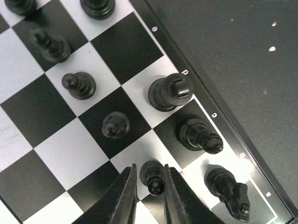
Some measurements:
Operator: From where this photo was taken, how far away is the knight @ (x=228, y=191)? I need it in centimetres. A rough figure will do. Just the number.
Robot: 10
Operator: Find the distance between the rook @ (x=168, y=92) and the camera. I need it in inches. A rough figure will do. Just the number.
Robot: 3
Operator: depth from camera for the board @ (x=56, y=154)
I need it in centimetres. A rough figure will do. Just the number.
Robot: 11
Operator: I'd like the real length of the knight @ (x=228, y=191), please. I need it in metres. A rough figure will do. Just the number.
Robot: 0.03
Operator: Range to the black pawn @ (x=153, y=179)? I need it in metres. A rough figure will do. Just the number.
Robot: 0.09
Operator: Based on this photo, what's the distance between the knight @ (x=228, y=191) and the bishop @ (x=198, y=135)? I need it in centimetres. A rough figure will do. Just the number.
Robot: 3
